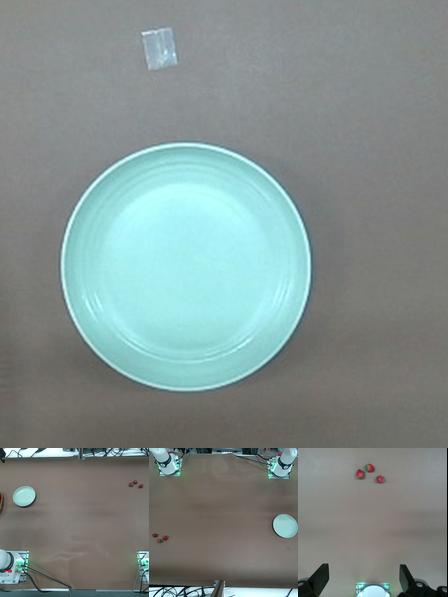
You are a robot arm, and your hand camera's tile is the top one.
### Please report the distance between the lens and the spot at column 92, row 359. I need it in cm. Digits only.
57.2

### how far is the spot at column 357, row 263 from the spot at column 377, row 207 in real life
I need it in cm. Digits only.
4.7

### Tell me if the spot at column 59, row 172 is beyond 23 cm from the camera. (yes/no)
Yes

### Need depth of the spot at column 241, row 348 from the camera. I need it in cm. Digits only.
56.0

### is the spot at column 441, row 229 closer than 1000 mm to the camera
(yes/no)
Yes

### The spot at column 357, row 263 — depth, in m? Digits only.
0.574

